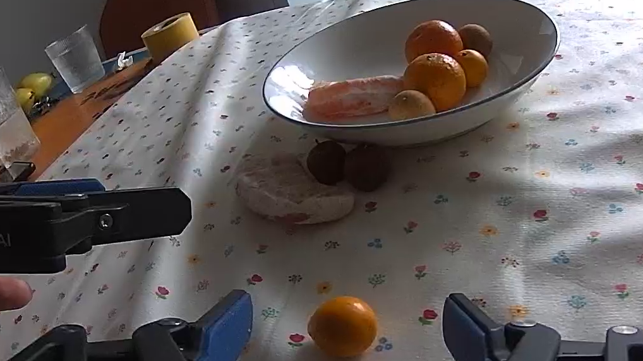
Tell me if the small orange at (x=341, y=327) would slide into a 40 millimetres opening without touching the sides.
yes

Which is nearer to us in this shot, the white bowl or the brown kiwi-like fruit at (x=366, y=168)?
the brown kiwi-like fruit

